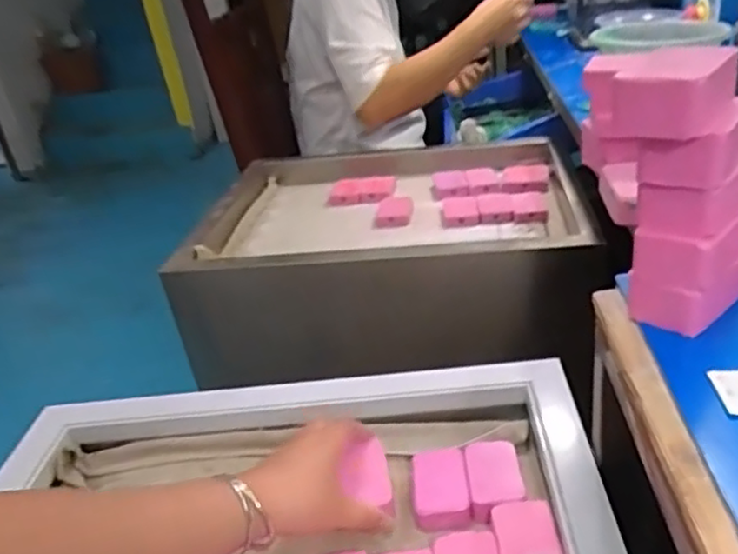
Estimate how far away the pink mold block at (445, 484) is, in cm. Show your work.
Opposite edges: (441, 448), (441, 530)
Physical span ≈ 6.9 cm
Span in pixels = 530 - 448 = 82 px
Focal length ≈ 670 px
Depth = focal length × physical span / span in pixels = 670 × 6.9 / 82 = 56.4 cm
